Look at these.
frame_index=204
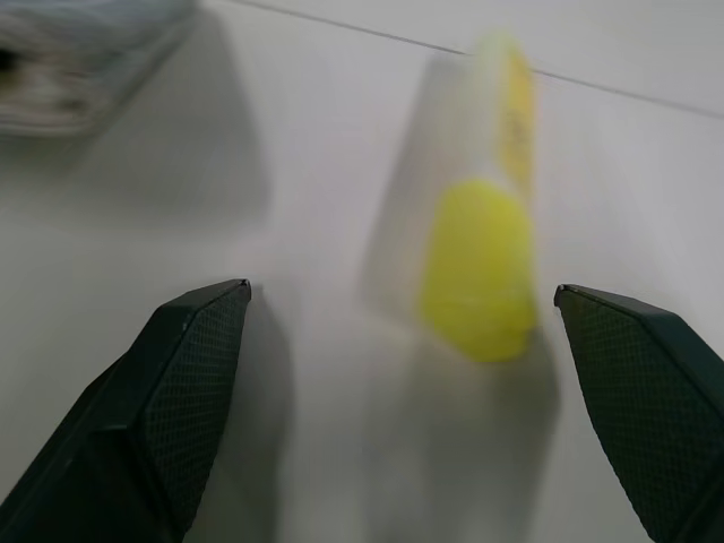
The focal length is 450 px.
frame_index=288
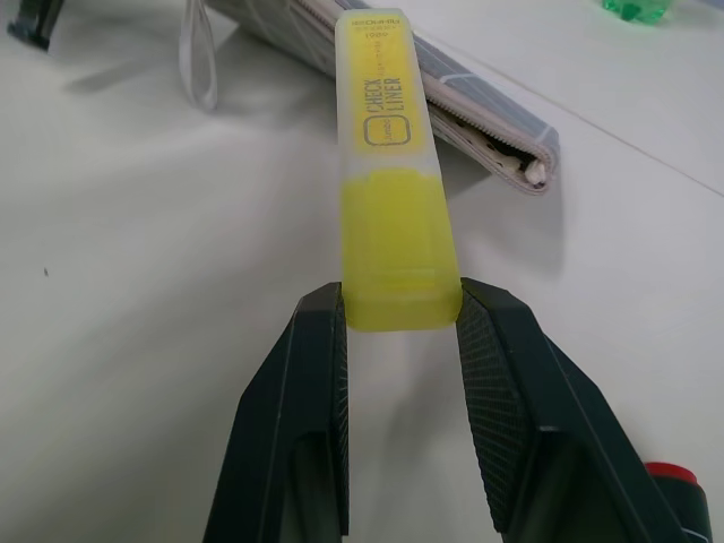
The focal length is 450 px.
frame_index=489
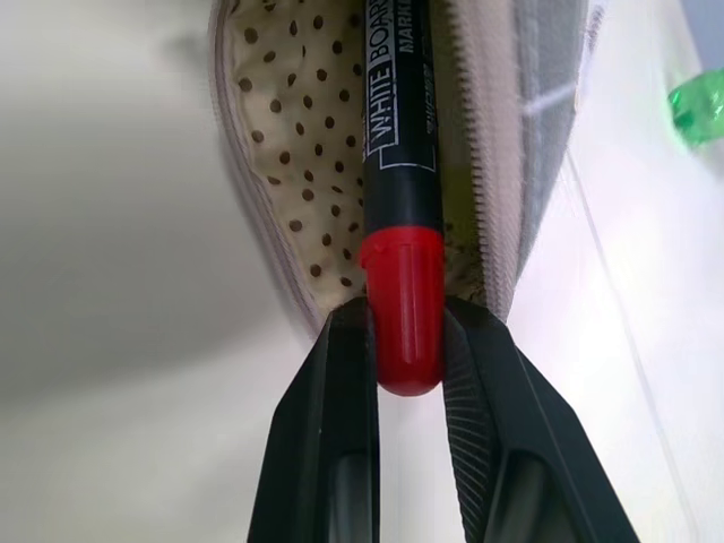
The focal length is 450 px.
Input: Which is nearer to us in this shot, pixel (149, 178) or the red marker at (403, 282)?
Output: the red marker at (403, 282)
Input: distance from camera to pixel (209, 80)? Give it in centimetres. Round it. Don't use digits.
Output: fourteen centimetres
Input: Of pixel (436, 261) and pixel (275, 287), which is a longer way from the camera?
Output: pixel (275, 287)
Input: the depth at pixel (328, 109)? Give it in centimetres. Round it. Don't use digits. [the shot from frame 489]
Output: twelve centimetres
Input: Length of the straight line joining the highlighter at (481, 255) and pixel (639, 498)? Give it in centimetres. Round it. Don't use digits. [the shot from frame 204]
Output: five centimetres
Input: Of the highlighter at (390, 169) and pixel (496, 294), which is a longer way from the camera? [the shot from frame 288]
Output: the highlighter at (390, 169)
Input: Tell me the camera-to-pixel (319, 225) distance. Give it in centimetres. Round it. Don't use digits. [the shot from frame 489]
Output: thirteen centimetres
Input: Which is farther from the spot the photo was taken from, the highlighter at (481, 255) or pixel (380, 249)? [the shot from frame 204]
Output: pixel (380, 249)
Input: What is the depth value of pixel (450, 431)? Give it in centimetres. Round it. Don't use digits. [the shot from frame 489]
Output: eight centimetres
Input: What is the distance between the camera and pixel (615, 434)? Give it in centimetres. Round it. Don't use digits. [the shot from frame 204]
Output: eight centimetres
